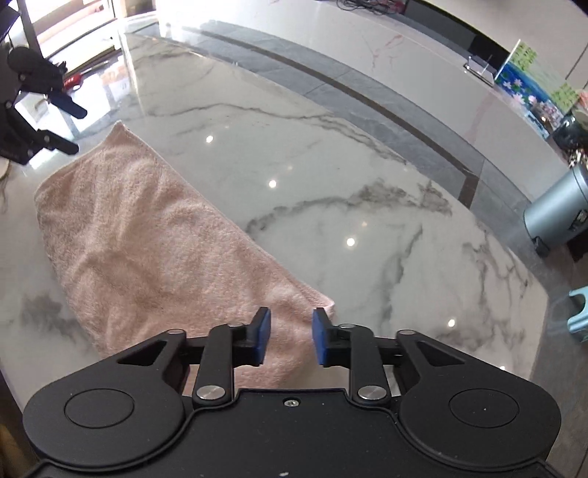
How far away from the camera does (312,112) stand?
1.183ft

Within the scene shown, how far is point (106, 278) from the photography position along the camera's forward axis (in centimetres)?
21.9

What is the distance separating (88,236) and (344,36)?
135.8 centimetres

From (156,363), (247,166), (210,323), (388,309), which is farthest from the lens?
(247,166)

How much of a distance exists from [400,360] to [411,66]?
4.283 feet

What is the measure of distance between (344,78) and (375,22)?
0.331 meters

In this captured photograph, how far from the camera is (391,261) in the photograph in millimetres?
277

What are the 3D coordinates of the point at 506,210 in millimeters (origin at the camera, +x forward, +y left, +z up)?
(901, -902, 161)

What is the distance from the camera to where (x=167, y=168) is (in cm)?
26.8

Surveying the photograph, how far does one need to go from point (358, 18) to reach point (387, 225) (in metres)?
1.205

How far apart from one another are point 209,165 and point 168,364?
0.271 meters

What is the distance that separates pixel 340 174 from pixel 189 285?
0.688 ft

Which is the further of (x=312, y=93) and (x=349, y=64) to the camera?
(x=349, y=64)

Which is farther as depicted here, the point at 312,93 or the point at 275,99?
the point at 312,93

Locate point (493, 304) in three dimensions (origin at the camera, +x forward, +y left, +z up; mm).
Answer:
(271, -248, -69)

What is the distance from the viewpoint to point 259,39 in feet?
3.939

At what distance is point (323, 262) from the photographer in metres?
0.266

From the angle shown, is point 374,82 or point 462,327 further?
point 374,82

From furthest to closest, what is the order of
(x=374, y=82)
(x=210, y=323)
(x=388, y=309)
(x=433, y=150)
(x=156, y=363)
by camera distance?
1. (x=374, y=82)
2. (x=433, y=150)
3. (x=388, y=309)
4. (x=210, y=323)
5. (x=156, y=363)

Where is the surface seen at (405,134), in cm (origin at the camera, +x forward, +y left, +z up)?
(97.1, -45.0, 45.9)

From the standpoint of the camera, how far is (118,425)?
39 mm

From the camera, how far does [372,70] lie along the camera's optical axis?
3.555ft

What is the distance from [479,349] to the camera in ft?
0.806
